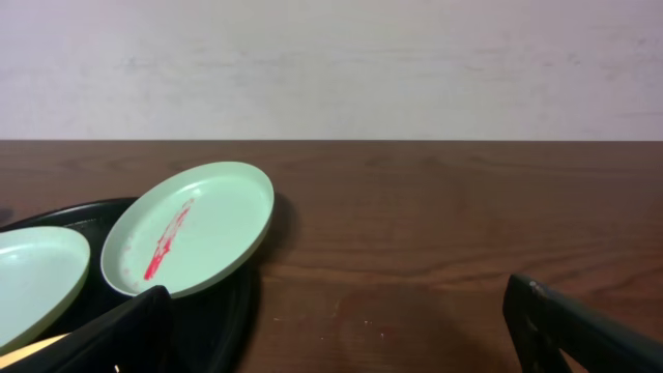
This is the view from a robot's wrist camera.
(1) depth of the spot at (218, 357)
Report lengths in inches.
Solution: 10.0 in.
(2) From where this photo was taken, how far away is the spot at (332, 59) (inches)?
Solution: 21.5 in.
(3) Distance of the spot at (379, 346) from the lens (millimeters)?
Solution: 265 mm.
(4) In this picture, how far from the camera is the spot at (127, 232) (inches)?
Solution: 14.4 in.
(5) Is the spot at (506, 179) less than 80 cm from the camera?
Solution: Yes.
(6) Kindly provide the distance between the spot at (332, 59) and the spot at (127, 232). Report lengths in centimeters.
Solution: 38.6 cm.
